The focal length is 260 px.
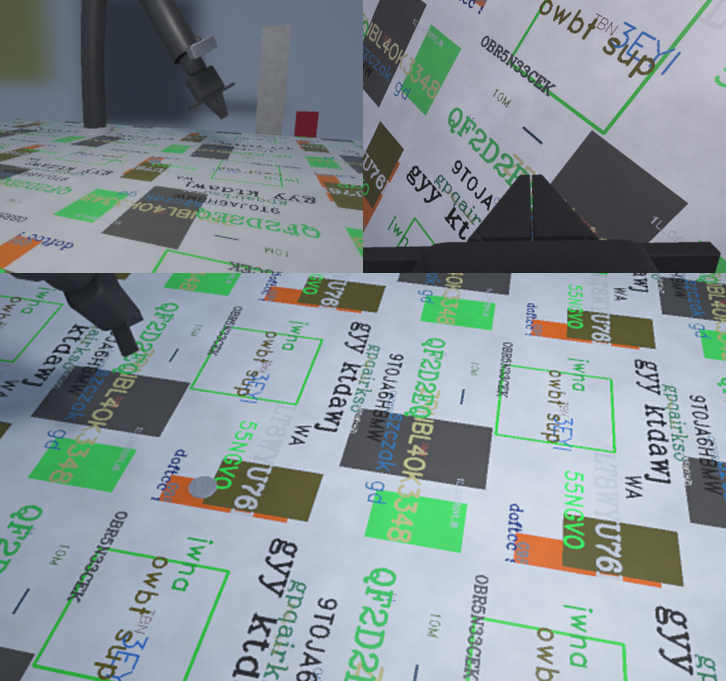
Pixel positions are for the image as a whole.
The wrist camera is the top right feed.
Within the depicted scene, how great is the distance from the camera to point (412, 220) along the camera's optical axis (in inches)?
10.81

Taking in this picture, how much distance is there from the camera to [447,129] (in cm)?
26.0

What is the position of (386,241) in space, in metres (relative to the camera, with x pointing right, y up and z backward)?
(-0.186, -0.123, -0.291)

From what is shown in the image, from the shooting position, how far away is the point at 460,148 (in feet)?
0.825

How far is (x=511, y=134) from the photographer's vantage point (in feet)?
0.752

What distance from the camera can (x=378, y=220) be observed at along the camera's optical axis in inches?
11.74

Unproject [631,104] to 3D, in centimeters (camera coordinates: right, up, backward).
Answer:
(6.1, 2.2, -19.1)

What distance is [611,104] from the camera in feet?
0.645

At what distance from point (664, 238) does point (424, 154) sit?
0.233 metres

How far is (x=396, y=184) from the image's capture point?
0.943ft

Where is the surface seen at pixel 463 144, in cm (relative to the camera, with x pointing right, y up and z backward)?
(-8.0, -0.7, -25.1)

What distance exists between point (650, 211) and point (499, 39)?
0.186 meters

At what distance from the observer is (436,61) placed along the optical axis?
0.886ft

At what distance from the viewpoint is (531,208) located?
218mm

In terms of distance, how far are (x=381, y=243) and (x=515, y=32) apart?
28.2cm
